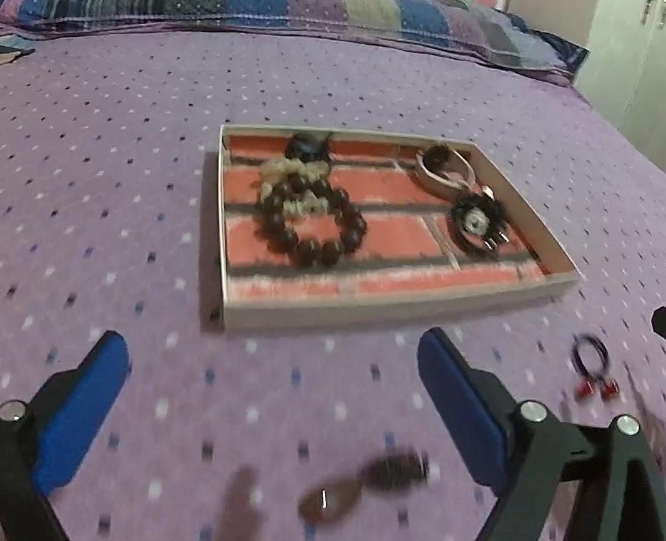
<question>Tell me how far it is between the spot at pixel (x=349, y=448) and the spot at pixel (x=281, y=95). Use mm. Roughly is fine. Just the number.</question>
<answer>503</answer>
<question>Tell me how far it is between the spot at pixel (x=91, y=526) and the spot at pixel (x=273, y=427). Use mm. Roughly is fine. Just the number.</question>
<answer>122</answer>
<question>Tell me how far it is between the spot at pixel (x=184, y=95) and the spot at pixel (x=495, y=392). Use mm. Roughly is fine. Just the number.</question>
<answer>566</answer>
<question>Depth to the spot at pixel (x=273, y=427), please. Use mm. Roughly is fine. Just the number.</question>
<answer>213</answer>
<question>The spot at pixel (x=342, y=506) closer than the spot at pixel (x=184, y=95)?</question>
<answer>Yep.</answer>
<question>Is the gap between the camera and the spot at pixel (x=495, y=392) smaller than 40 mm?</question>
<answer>Nope.</answer>
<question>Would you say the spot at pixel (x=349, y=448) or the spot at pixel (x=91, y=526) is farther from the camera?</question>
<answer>spot at pixel (x=349, y=448)</answer>
